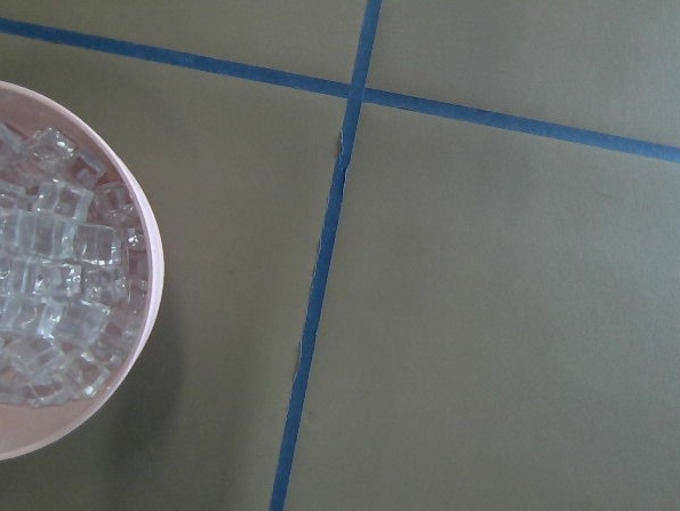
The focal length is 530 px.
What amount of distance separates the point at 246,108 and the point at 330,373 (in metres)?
0.194

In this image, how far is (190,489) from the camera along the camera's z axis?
0.373 meters

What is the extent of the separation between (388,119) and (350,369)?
0.582ft

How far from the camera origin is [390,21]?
14.45 inches

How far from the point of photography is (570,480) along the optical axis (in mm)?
373

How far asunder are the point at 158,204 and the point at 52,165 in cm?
7.0

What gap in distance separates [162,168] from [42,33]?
0.125m

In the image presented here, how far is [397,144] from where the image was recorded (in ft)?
1.210

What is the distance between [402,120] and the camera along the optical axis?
0.368 meters

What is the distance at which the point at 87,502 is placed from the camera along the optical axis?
1.225 ft

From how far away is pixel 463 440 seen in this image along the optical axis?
1.221 ft

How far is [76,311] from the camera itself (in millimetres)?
310

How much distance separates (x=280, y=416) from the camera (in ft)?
1.220

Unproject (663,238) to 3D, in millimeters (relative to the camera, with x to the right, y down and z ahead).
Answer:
(229, -12, 370)

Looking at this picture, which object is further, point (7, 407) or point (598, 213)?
point (598, 213)

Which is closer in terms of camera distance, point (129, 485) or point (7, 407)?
point (7, 407)

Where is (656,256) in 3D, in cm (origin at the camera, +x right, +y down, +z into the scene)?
(22.4, 0.1, 37.0)

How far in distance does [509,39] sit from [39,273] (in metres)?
0.340

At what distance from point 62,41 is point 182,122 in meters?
0.100

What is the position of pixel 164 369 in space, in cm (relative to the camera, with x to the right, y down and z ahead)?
(-12.3, 8.0, 37.1)
